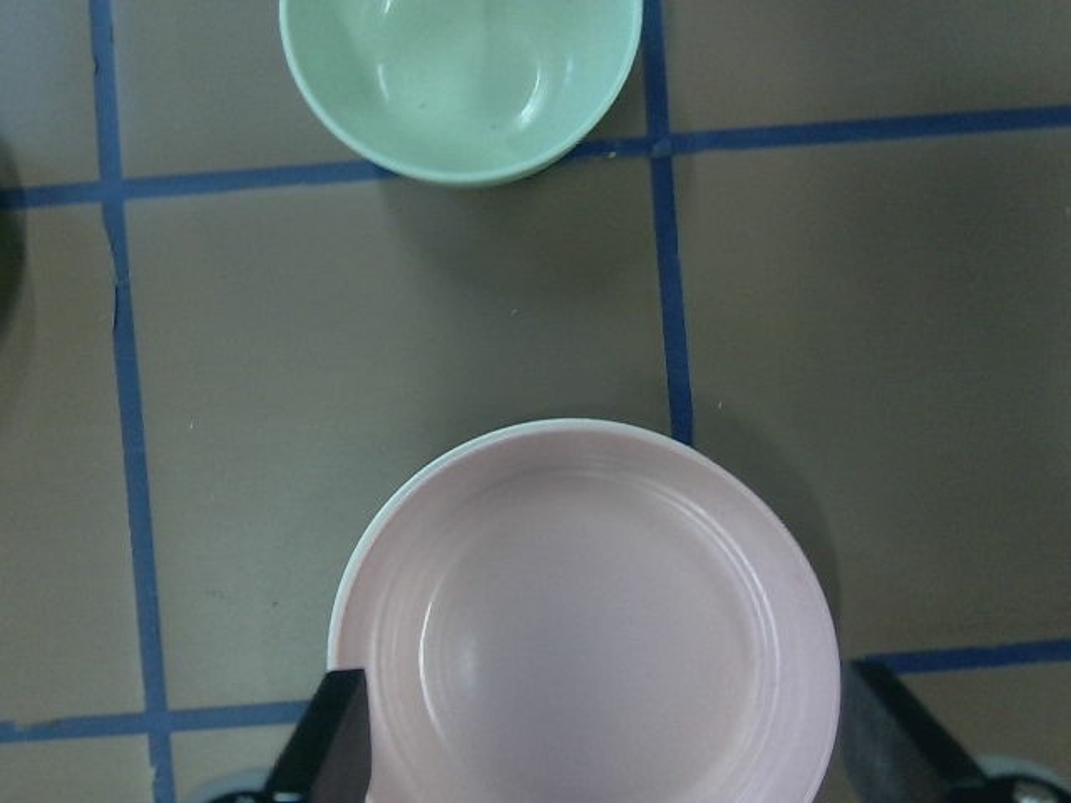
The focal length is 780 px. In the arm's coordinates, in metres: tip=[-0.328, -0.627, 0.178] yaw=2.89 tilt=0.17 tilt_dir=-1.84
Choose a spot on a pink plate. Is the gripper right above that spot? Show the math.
Pink plate: at (578, 618)
Where the gripper would land: (571, 560)
Error right in the image ≈ 0.002 m
Error up in the image ≈ -0.025 m
Image right, in the arm's axes = (cos(yaw), sin(yaw)) = (cos(2.89), sin(2.89)) = (-0.969, 0.249)
Image up, in the arm's axes = (-sin(yaw), cos(yaw)) = (-0.249, -0.969)
Move = error right * image right + error up * image up = 0.002 * (-0.969, 0.249) + (-0.025) * (-0.249, -0.969) = (0.004, 0.025) m
Target = tip + move = (-0.328, -0.627) + (0.004, 0.025) = (-0.324, -0.602) m
Distance to move = sqrt(0.004^2 + 0.025^2) = 0.025 m
Lined up (within 0.02 m)? 0.025 >= 0.02, so no
